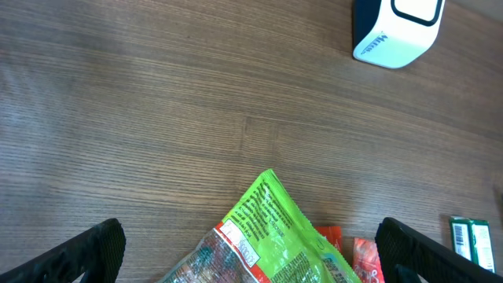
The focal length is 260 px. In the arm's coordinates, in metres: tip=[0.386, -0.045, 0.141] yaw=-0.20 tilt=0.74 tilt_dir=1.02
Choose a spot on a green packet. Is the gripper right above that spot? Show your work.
Green packet: pixel (264, 247)
Going straight down, the gripper lands at: (201, 214)
Gap right in the picture ≈ 0.054 m
Gap up in the picture ≈ -0.028 m
Picture right, in the arm's axes = (cos(yaw), sin(yaw)) = (cos(-0.20), sin(-0.20)) = (0.980, -0.199)
Picture up, in the arm's axes = (-sin(yaw), cos(yaw)) = (0.199, 0.980)
Move = gap right × picture right + gap up × picture up = 0.054 × (0.980, -0.199) + (-0.028) × (0.199, 0.980) = (0.047, -0.038) m
Target = tip + move = (0.386, -0.045) + (0.047, -0.038) = (0.433, -0.083) m
Distance to move = √(0.047² + (-0.038)²) = 0.060 m
Lined up (within 0.02 m)? 0.060 ≥ 0.02, so no
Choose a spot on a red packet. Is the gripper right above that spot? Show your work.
Red packet: pixel (335, 233)
Going straight down, the gripper lands at: (201, 214)
Gap right in the picture ≈ 0.142 m
Gap up in the picture ≈ -0.020 m
Picture right, in the arm's axes = (cos(yaw), sin(yaw)) = (cos(-0.20), sin(-0.20)) = (0.980, -0.199)
Picture up, in the arm's axes = (-sin(yaw), cos(yaw)) = (0.199, 0.980)
Move = gap right × picture right + gap up × picture up = 0.142 × (0.980, -0.199) + (-0.020) × (0.199, 0.980) = (0.135, -0.048) m
Target = tip + move = (0.386, -0.045) + (0.135, -0.048) = (0.521, -0.093) m
Distance to move = √(0.135² + (-0.048)²) = 0.143 m
Lined up (within 0.02 m)? 0.143 ≥ 0.02, so no
